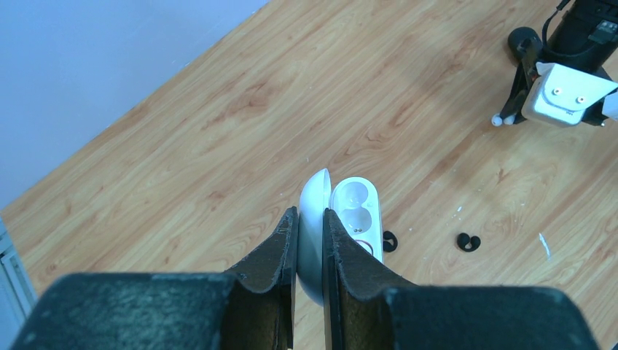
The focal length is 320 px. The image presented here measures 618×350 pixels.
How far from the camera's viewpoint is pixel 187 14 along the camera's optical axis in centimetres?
50.4

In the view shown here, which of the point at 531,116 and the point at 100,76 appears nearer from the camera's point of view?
the point at 531,116

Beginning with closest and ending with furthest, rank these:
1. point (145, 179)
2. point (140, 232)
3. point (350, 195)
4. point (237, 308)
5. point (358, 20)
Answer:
point (237, 308)
point (350, 195)
point (140, 232)
point (145, 179)
point (358, 20)

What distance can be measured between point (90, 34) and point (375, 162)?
0.435 meters

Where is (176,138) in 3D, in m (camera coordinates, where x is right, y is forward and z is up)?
(-0.226, 0.514, 0.064)

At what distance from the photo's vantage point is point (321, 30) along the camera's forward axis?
0.549 m

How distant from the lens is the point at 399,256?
40.6 cm

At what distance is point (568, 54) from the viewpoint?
0.311 m

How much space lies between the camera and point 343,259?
88 mm

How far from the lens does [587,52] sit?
0.303 metres

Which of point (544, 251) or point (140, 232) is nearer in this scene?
point (544, 251)

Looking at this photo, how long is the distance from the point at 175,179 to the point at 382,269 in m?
0.471

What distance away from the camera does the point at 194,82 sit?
54.9 cm

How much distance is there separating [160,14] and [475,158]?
51.0 centimetres

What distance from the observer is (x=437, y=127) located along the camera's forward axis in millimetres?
458

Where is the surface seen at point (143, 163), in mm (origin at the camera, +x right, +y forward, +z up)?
(-277, 507, 23)

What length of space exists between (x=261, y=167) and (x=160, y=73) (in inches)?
10.17

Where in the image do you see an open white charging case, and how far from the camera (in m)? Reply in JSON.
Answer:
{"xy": [355, 211], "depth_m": 0.158}
